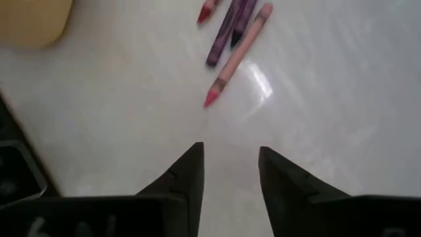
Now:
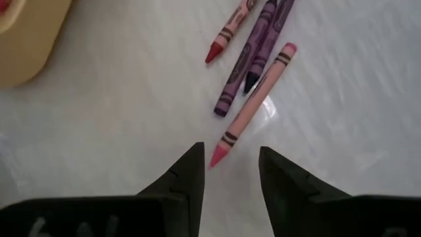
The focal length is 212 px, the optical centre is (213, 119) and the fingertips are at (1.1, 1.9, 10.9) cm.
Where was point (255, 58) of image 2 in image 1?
[239, 18]
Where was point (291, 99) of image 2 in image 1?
[270, 55]
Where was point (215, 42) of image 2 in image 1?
[205, 5]
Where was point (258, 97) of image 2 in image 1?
[242, 50]
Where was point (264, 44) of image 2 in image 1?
[246, 5]
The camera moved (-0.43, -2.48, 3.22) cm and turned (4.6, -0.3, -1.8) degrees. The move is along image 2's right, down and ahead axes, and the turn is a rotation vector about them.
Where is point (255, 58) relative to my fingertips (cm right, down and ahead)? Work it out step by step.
Same point in image 1: (239, 18)
Lens distortion: small
Corrected for the turn = (239, 18) rotated by (-4.6, 0.3, 1.8) degrees = (242, 39)
Disparity in y = 39 - 58 = -19 px
Pixels from centre = 39 - 119 = -80 px
Depth = (focal length · move down - pixels from centre · move ahead) / disparity = (212 · (-2.48) - (-80) · 3.22) / (-19) = (-525.76 - (-257.6)) / (-19) = -268.16 / (-19) = 14.1 cm
Right of the camera = (x - centre x) · depth / focal length = (255 - 213) · 14.1 / 212 = 2.8 cm
Down from the camera = (y - centre y) · depth / focal length = (58 - 119) · 14.1 / 212 = -4.1 cm
Offset = (right, down, depth) - fingertips = (2.8, -4.1, 14.1) - (1.1, 1.9, 10.9) = (1.7, -6.0, 3.2) cm
If I closed now, would that point be between the fingertips? no
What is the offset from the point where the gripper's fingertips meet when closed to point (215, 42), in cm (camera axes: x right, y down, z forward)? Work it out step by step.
Same point in image 1: (205, 5)
Lens distortion: small
Corrected for the turn = (205, 5) rotated by (-4.6, 0.3, 1.8) degrees = (210, 26)
Disparity in y = 26 - 42 = -16 px
Pixels from centre = 26 - 119 = -93 px
Depth = (focal length · move down - pixels from centre · move ahead) / disparity = (212 · (-2.48) - (-93) · 3.22) / (-16) = (-525.76 - (-299.46)) / (-16) = -226.3 / (-16) = 14.1 cm
Right of the camera = (x - centre x) · depth / focal length = (215 - 213) · 14.1 / 212 = 0.1 cm
Down from the camera = (y - centre y) · depth / focal length = (42 - 119) · 14.1 / 212 = -5.1 cm
Offset = (right, down, depth) - fingertips = (0.1, -5.1, 14.1) - (1.1, 1.9, 10.9) = (-1.0, -7.0, 3.2) cm
If I closed now, would that point be between the fingertips? no
